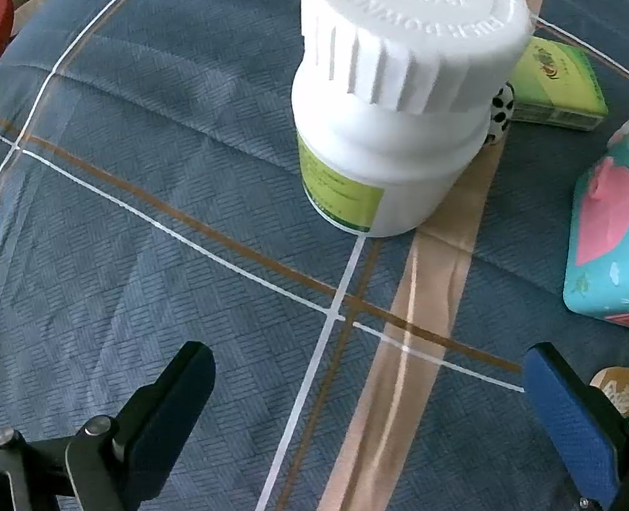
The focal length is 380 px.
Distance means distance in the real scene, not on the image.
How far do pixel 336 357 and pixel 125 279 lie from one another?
93 millimetres

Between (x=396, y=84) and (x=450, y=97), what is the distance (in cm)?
1.1

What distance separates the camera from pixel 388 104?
0.230ft

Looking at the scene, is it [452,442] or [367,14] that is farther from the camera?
[452,442]

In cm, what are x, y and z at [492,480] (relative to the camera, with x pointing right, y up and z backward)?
(6.8, -9.3, -12.2)

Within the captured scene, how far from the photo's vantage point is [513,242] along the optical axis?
0.481ft

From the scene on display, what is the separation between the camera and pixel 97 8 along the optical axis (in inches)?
7.37

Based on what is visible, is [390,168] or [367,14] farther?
[390,168]

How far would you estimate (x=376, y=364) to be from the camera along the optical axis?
0.138m

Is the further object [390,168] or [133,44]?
[133,44]

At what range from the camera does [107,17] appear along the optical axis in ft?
0.600

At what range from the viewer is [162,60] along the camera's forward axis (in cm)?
17.2

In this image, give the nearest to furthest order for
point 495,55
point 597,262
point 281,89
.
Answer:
point 495,55 → point 597,262 → point 281,89

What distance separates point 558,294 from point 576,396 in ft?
0.268

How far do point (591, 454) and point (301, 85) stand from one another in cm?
11.7

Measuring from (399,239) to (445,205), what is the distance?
25mm

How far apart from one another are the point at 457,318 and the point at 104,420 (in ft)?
0.413

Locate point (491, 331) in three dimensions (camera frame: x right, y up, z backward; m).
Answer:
(0.070, -0.031, -0.138)

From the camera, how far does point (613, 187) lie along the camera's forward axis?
111 mm

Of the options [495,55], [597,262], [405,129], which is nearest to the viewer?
[495,55]

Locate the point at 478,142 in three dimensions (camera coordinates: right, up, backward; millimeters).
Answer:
(44, 31, -94)

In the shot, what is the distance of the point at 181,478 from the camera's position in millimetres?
128

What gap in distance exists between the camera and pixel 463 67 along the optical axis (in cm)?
5.8
